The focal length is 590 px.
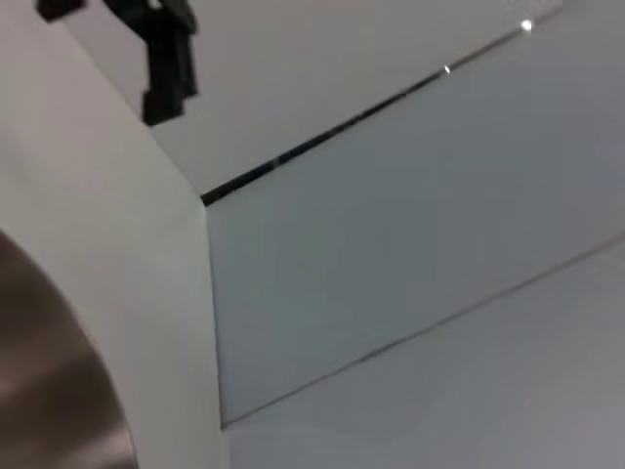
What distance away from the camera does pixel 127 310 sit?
0.542 meters

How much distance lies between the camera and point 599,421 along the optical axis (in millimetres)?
447

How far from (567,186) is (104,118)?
1.738ft

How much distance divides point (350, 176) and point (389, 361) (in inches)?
12.21

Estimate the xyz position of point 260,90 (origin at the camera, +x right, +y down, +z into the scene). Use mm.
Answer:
(-82, -203, 829)

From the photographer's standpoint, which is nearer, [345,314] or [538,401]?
[538,401]

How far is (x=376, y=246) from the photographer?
688 millimetres

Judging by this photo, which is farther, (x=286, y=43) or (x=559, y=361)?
(x=286, y=43)

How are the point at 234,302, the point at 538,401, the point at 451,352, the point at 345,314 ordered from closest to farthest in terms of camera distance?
the point at 538,401 < the point at 451,352 < the point at 345,314 < the point at 234,302

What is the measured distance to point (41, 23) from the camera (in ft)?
2.201

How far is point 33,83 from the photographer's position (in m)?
0.585

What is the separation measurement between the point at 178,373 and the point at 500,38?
0.623 meters

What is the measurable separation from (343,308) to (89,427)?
1.275ft

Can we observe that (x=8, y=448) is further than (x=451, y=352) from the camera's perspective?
No

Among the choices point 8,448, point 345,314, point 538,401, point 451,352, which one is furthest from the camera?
point 345,314

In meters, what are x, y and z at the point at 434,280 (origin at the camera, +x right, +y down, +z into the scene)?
(0.119, 0.047, 0.612)

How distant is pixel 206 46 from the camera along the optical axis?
30.73 inches

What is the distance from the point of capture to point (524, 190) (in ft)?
2.096

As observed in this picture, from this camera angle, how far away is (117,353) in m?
0.494

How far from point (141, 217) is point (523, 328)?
16.62 inches

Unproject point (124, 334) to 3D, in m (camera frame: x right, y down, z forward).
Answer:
(-0.169, 0.086, 0.518)

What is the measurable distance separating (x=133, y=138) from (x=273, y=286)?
0.271m

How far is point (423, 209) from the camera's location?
0.693 m
